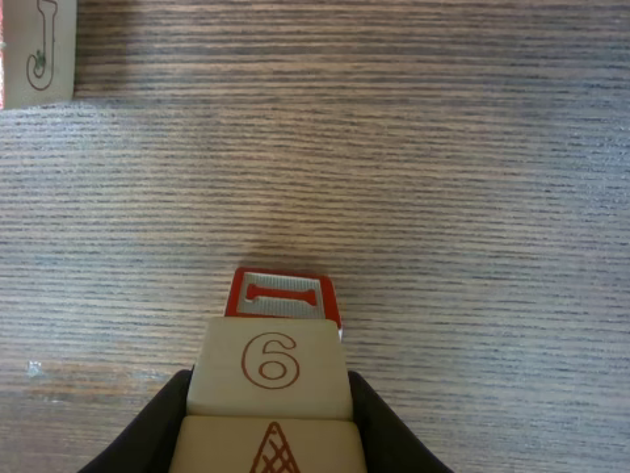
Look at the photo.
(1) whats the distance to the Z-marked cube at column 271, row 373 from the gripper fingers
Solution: 0.5 in
